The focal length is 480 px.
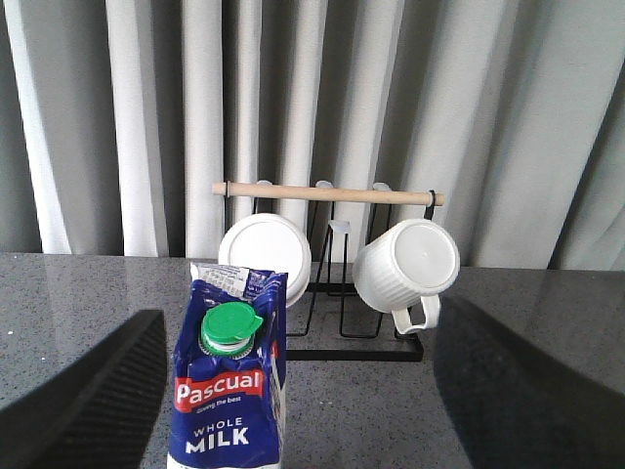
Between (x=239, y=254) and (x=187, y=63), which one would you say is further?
(x=187, y=63)

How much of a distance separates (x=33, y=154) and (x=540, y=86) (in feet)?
2.13

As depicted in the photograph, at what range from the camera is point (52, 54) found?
55.3 cm

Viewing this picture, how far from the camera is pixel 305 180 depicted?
641 mm

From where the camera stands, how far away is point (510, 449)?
0.264 ft

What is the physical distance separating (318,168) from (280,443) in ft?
1.49

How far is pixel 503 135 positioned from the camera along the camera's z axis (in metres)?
0.69

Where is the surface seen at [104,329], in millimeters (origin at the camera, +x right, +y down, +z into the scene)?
(-235, 131, 542)

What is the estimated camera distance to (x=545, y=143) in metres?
0.66

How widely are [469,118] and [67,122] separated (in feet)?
1.65

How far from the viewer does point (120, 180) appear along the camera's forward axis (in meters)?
0.63

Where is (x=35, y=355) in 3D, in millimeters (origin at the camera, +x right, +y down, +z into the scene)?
(-286, 146, 497)

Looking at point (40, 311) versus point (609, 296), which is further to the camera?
point (609, 296)

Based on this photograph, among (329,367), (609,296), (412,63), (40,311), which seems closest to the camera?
(329,367)

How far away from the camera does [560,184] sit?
0.69 metres

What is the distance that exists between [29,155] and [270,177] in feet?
0.98

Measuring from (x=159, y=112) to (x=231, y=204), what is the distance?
5.87 inches

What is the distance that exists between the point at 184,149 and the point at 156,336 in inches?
23.18

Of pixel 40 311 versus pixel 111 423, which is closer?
pixel 111 423

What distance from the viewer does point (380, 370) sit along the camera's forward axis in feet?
1.73

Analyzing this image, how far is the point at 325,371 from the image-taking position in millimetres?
518

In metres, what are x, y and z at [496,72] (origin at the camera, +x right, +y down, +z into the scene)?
(0.249, -0.190, 0.654)

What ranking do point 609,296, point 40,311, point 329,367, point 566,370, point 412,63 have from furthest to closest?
1. point 609,296
2. point 412,63
3. point 40,311
4. point 329,367
5. point 566,370
